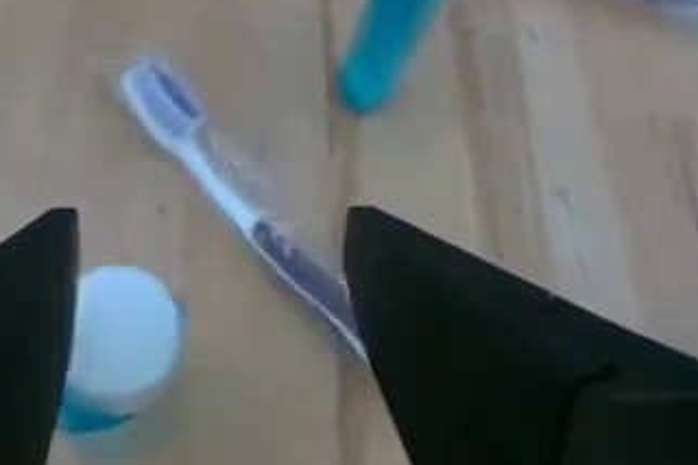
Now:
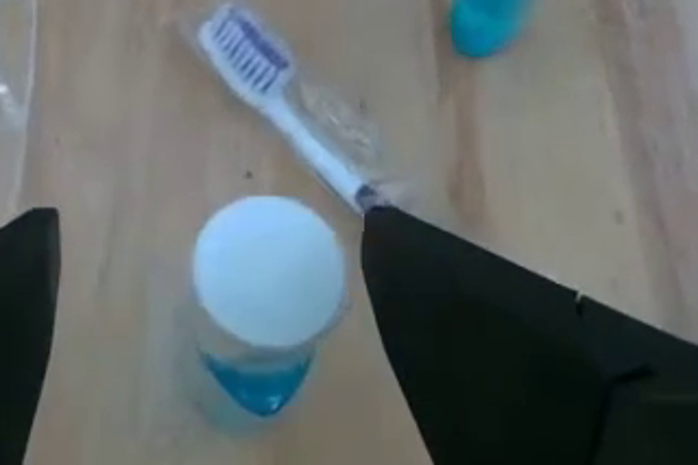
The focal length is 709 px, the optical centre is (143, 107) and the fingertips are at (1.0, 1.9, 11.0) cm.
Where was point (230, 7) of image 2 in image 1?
[150, 60]
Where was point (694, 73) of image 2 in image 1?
[534, 136]
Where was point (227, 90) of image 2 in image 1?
[145, 133]
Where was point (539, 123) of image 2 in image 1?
[410, 172]
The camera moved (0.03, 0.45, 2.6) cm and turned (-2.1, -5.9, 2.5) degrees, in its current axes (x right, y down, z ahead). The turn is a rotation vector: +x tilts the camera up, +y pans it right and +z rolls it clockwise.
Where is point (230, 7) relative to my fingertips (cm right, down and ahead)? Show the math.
Same point in image 1: (150, 60)
Lens distortion: small
With the camera's turn undone = (150, 60) rotated by (2.1, 5.9, -2.5) degrees = (221, 32)
Shift in y = 32 − 7 = 25 px
Pixels from centre = 32 − 107 = -75 px
Depth = (focal length × move down − pixels from centre × move ahead) ÷ shift = (709 × 0.45 − (-75) × 2.6) ÷ 25 = (319.05 − (-195)) ÷ 25 = 514.05 ÷ 25 = 20.6 cm
Right of the camera = (x − centre x) × depth ÷ focal length = (230 − 143) × 20.6 ÷ 709 = 2.5 cm
Down from the camera = (y − centre y) × depth ÷ focal length = (7 − 107) × 20.6 ÷ 709 = -2.9 cm
From the fingertips = (right, down, depth) − fingertips = (2.5, -2.9, 20.6) − (1.0, 1.9, 11.0) = (1.5, -4.8, 9.6) cm
Would closing now pinch that exact spot? no
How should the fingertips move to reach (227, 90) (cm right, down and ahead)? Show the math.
Same point in image 1: (145, 133)
Lens distortion: small
With the camera's turn undone = (145, 133) rotated by (2.1, 5.9, -2.5) degrees = (219, 105)
Shift in y = 105 − 90 = 15 px
Pixels from centre = 105 − 107 = -2 px
Depth = (focal length × move down − pixels from centre × move ahead) ÷ shift = (709 × 0.45 − (-2) × 2.6) ÷ 15 = (319.05 − (-5.2)) ÷ 15 = 324.25 ÷ 15 = 21.6 cm
Right of the camera = (x − centre x) × depth ÷ focal length = (227 − 143) × 21.6 ÷ 709 = 2.6 cm
Down from the camera = (y − centre y) × depth ÷ focal length = (90 − 107) × 21.6 ÷ 709 = -0.5 cm
From the fingertips = (right, down, depth) − fingertips = (2.6, -0.5, 21.6) − (1.0, 1.9, 11.0) = (1.6, -2.4, 10.6) cm
Would closing now pinch that exact spot? no
